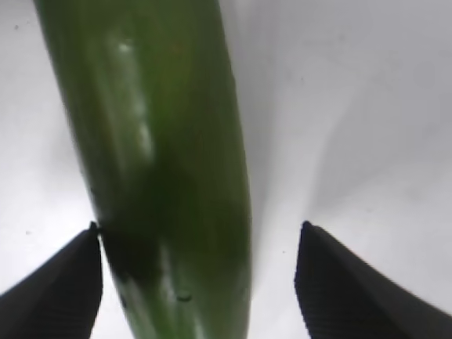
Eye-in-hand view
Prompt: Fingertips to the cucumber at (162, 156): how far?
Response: Around 41 millimetres.

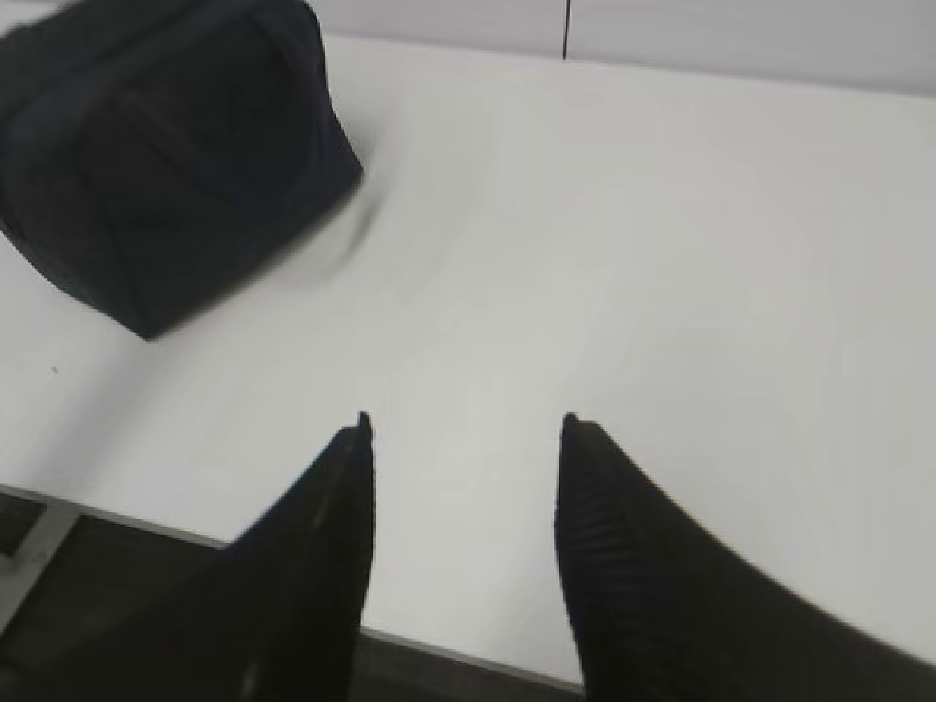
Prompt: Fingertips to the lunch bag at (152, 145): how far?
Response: Around 376 millimetres.

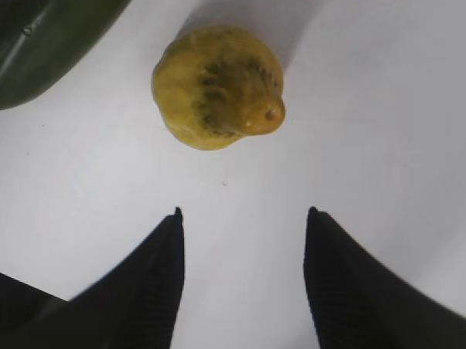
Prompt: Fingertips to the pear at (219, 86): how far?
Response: Around 94 millimetres.

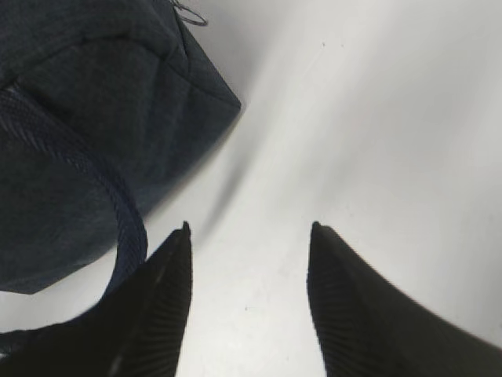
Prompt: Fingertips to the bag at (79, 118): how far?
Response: Around 89 millimetres.

